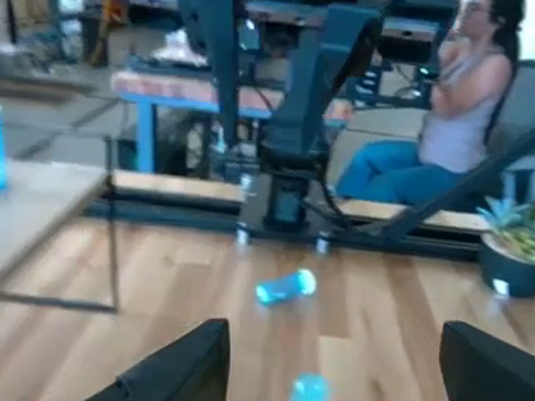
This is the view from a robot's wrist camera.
What is the Euclidean distance from the gripper fingertips to the blue bottle seen at <308, 394>? Report lengths in centimeters. Leave out the unit.
Answer:
24.4
